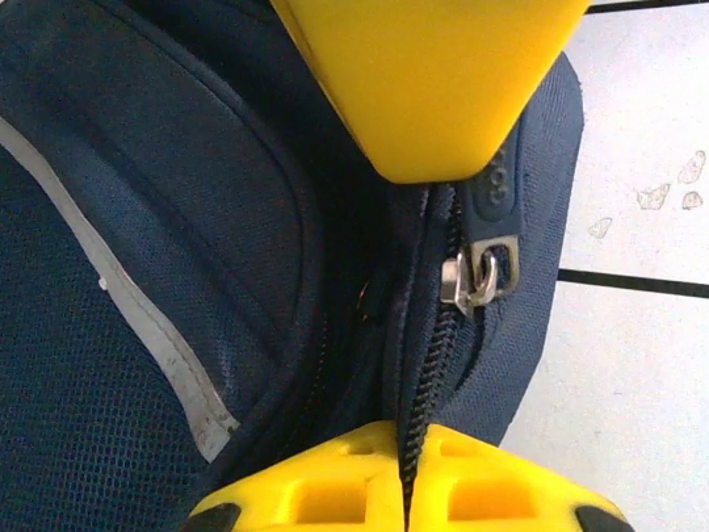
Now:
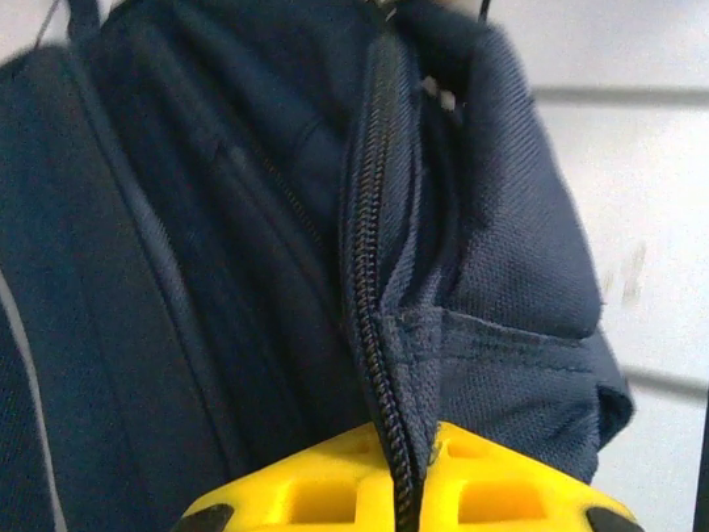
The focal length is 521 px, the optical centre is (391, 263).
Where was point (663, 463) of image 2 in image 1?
out of view
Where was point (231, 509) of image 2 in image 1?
on the gripper
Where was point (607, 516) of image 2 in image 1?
on the gripper
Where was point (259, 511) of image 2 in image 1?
on the gripper
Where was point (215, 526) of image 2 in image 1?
on the gripper
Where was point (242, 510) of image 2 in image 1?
on the gripper
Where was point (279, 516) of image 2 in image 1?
on the gripper
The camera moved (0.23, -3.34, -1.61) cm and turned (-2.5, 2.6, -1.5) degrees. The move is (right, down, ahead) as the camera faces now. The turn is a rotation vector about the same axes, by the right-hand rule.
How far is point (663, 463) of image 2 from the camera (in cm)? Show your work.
Match in image 1: out of view, so can't triangulate
Depth ≈ 15.0 cm
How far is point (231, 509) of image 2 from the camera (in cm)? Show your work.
Match in image 1: it moves with the camera, so can't triangulate
Depth ≈ 6.4 cm
